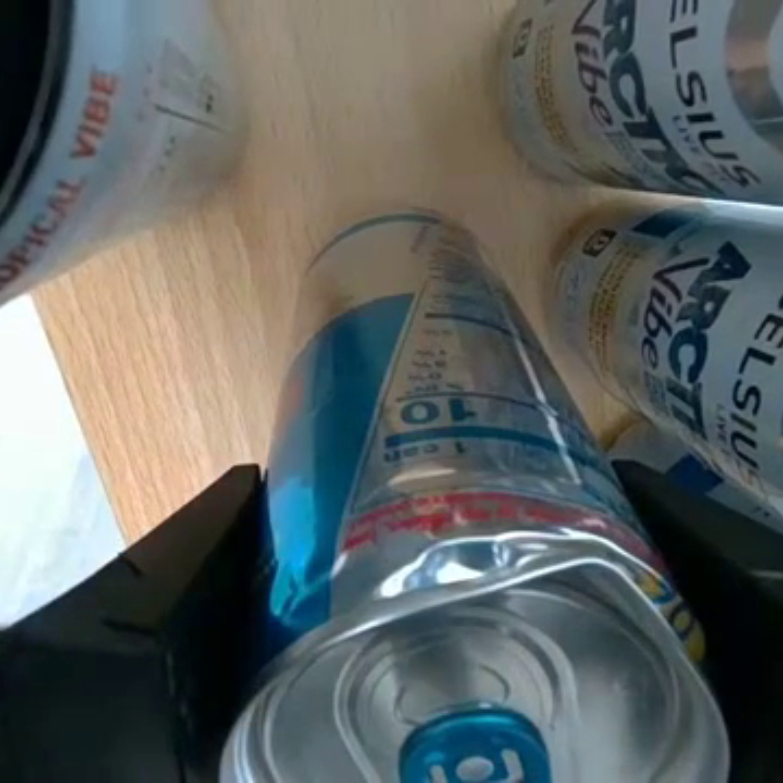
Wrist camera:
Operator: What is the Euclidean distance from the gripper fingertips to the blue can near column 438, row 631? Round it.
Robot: 0.04 metres
